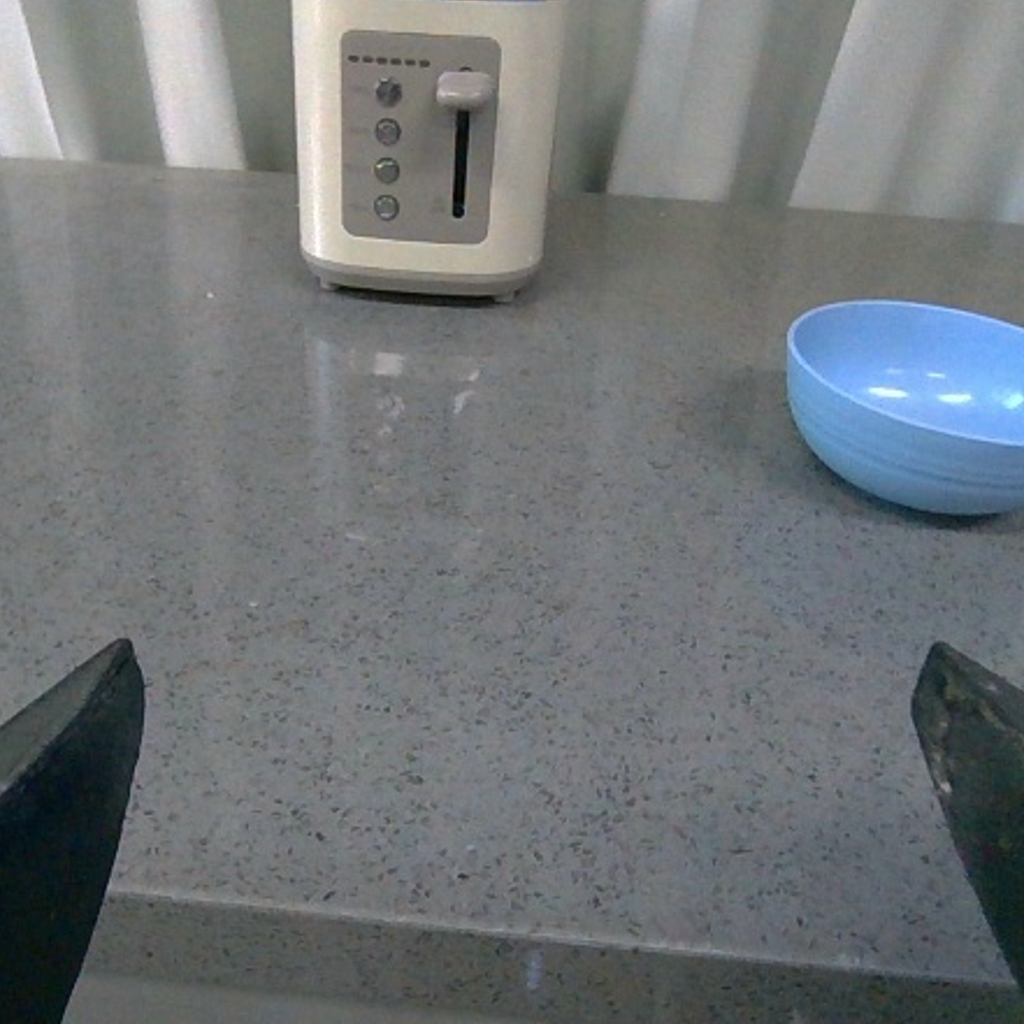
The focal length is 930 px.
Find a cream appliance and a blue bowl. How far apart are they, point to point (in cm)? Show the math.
Cream appliance: pixel (426, 42), depth ~ 47.9 cm
Blue bowl: pixel (948, 379), depth ~ 44.8 cm
Gap across the image ~ 31.0 cm
Depth gap = 47.9 - 44.8 = 3.1 cm
Distance = sqrt(gap across the image**2 + depth gap**2) = sqrt(31.0**2 + 3.1**2) = 31.2 cm
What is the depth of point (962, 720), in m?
0.092
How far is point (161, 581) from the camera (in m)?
0.343
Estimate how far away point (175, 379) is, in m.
0.485
